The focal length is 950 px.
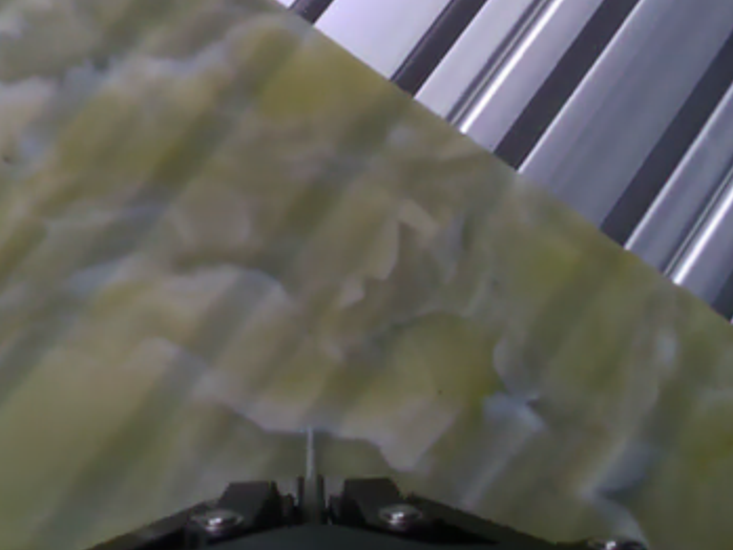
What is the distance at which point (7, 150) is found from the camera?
0.909ft

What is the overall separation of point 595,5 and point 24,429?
220 millimetres

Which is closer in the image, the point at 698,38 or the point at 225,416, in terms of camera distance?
the point at 225,416

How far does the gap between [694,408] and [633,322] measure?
0.098 ft

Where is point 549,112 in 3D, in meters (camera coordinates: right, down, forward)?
(0.058, -0.052, 0.301)

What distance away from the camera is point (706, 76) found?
0.309 m

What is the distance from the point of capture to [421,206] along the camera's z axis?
288 mm

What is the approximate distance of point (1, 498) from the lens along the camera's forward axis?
258 millimetres

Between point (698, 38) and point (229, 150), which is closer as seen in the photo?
point (229, 150)

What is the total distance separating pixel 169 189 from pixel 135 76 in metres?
0.038

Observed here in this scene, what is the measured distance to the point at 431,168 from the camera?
290 millimetres

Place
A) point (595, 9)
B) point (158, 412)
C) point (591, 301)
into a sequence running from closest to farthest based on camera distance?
1. point (158, 412)
2. point (591, 301)
3. point (595, 9)

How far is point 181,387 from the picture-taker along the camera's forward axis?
0.884 feet

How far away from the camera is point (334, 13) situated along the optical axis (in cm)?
29.9

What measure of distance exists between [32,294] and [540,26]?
7.04 inches

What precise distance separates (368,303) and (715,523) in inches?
4.57

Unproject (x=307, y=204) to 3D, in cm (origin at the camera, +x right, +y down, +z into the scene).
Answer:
(-1.8, -2.1, 28.4)

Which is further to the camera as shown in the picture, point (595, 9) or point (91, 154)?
point (595, 9)

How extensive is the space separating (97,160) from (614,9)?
172 mm

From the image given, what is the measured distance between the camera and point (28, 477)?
0.260 m

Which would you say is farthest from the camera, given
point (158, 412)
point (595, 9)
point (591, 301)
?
point (595, 9)

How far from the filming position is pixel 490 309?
0.284m

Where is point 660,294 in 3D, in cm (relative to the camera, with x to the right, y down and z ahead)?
(8.8, 0.6, 29.0)
